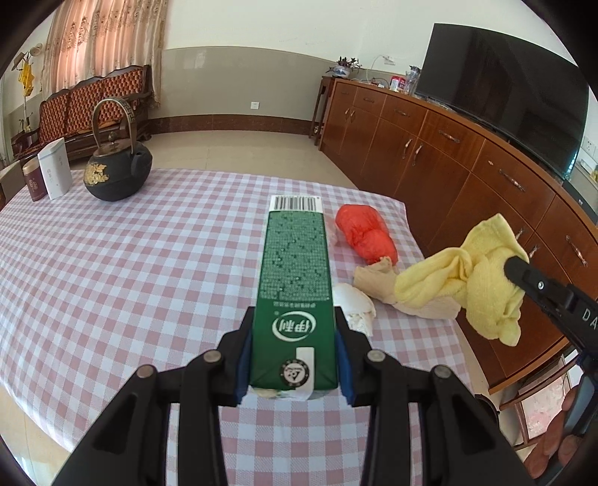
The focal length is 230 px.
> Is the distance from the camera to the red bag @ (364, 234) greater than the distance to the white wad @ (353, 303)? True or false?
true
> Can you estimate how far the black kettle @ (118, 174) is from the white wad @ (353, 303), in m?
Close to 0.400 m.
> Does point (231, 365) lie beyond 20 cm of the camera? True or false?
false
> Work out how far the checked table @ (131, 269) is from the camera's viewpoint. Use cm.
Close to 23.4 cm.
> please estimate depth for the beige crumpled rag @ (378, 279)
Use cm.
The beige crumpled rag @ (378, 279) sits about 25.0 cm away.
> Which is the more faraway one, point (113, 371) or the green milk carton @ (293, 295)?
Point (113, 371), I'd say.
